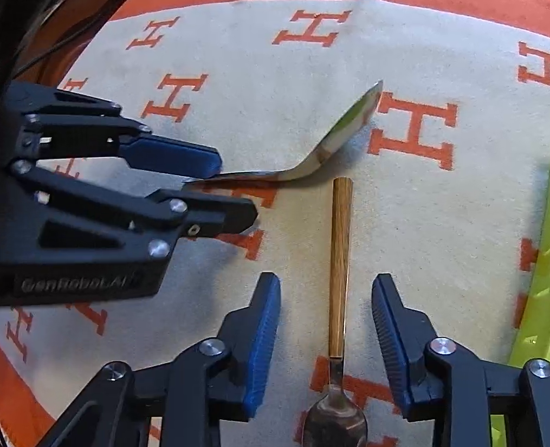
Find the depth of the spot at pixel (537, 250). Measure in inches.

Somewhere near 4.9 inches.

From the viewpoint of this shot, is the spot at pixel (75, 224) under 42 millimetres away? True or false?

False

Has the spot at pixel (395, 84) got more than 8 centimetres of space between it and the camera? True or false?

True

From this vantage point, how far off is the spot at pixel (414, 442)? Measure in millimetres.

That's 115 millimetres.

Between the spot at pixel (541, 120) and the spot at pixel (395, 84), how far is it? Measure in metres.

Close to 0.094 metres.

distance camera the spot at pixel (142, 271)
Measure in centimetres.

That's 9.4 centimetres.

